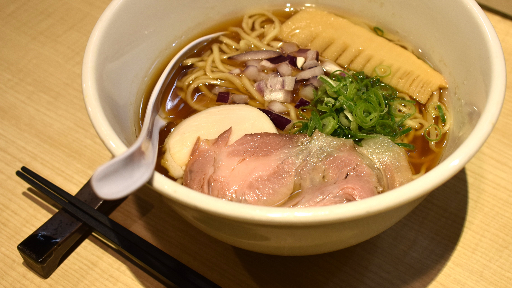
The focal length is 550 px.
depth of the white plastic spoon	287 millimeters
